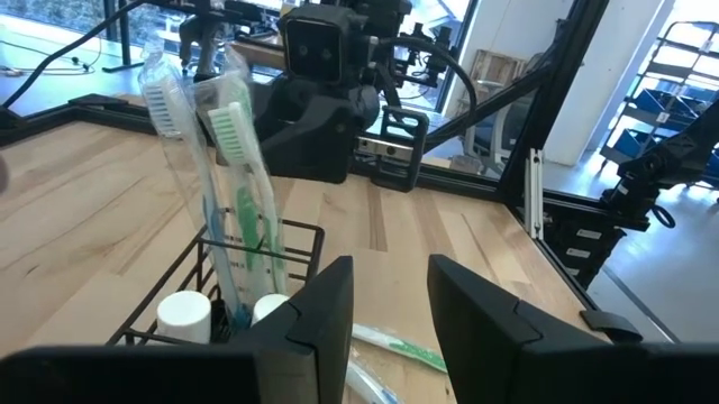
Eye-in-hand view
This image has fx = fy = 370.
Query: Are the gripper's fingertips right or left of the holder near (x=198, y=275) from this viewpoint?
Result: right
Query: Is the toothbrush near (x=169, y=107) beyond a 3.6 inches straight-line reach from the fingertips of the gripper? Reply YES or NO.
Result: YES
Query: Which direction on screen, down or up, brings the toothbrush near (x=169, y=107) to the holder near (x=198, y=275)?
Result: down
